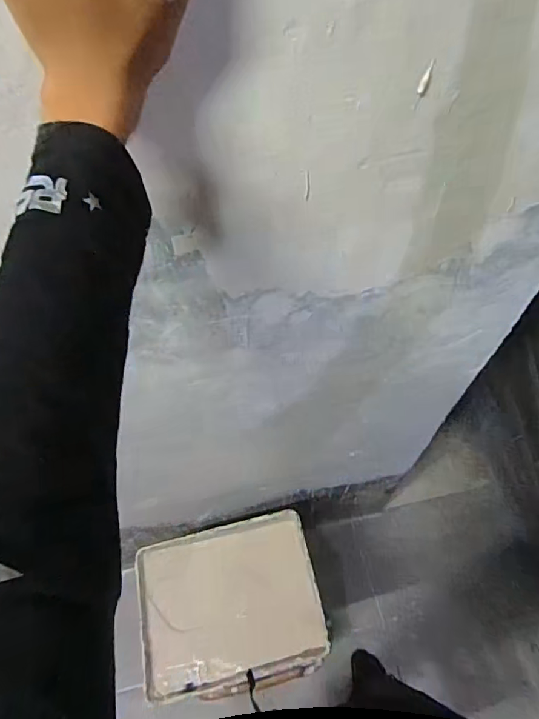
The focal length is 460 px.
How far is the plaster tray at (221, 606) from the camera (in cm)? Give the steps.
Endpoints: (140, 630), (318, 589)
Physical size ≈ 36.8 cm
Size in the image = √((318 - 140)² + (630 - 589)²) = 183 px
Distance from the camera = focal length · physical size / size in the image = 460 · 36.8 / 183 = 92.5 cm
